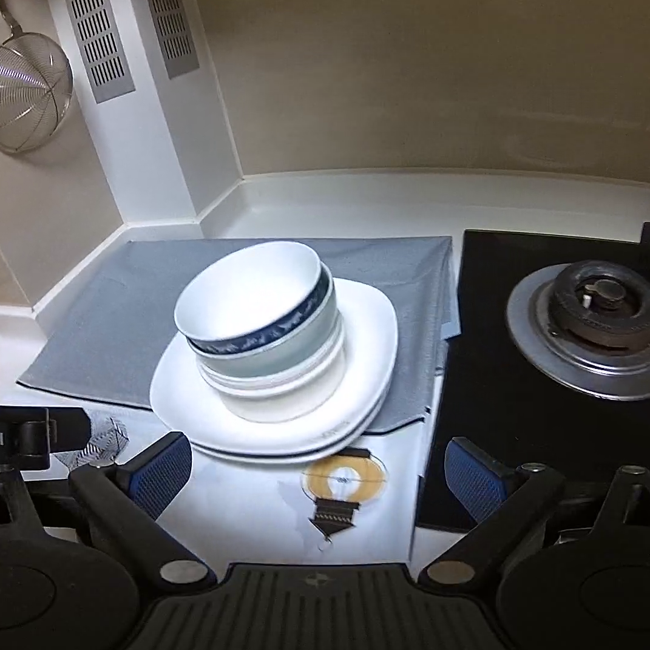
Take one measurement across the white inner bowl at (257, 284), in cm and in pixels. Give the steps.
Actual size ≈ 12.3 cm
Opposite edges: (176, 324), (318, 256)
Apparent size = √((318 - 176)² + (324 - 256)²) = 157 px
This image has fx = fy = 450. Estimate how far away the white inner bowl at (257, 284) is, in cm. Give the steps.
Distance from the camera = focal length · actual size / apparent size = 450 · 12.3 / 157 = 35.3 cm
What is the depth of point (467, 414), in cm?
36.4
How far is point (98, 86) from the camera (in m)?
0.57
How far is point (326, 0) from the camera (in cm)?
54.1
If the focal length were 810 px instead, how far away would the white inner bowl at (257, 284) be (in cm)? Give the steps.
Distance from the camera = focal length · actual size / apparent size = 810 · 12.3 / 157 = 63.5 cm
